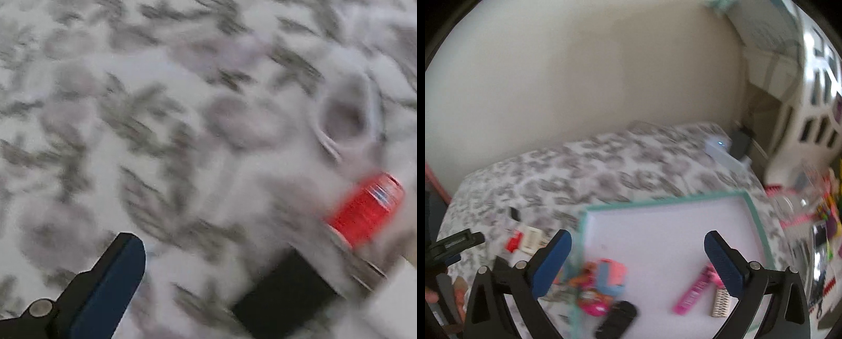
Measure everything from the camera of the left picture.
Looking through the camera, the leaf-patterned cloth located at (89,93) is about 27.5 centimeters away.
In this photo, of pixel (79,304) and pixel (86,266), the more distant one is pixel (86,266).
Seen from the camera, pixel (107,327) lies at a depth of 8.7 centimeters.
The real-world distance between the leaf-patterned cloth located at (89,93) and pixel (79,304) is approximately 22.9 centimeters.
